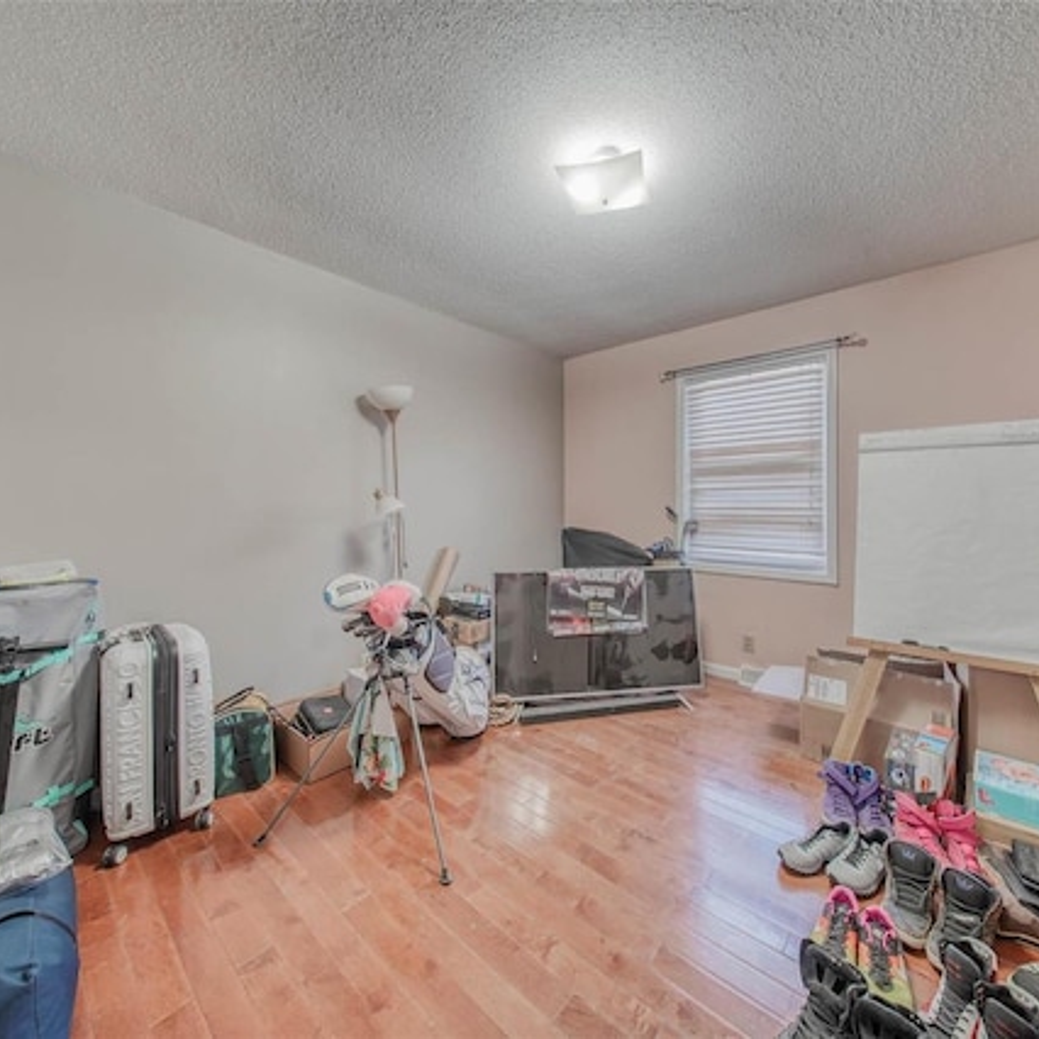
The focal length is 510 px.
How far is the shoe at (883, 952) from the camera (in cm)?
124.5
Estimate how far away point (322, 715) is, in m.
2.266
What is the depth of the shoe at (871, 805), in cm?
181.7
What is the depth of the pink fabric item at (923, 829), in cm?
166.5
